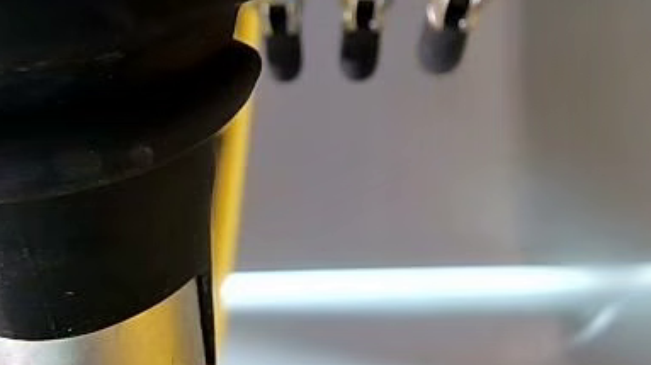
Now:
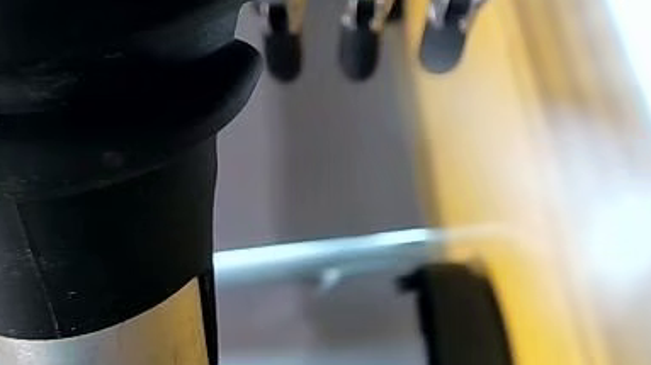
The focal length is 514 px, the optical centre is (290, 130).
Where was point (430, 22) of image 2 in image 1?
on the gripper
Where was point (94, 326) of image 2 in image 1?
on the gripper
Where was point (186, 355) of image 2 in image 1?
on the gripper
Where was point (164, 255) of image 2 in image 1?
on the gripper
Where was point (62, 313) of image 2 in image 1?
on the gripper
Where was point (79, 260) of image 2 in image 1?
on the gripper
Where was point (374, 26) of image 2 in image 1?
on the gripper
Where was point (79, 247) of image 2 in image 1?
on the gripper
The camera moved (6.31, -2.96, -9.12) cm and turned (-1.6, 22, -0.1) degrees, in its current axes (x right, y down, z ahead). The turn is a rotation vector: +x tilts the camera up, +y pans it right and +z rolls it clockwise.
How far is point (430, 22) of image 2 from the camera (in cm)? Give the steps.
In image 1: it moves with the camera, so can't triangulate
Depth by eye ≈ 17.1 cm
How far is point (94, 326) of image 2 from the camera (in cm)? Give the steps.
In image 1: it moves with the camera, so can't triangulate
Depth by eye ≈ 7.8 cm
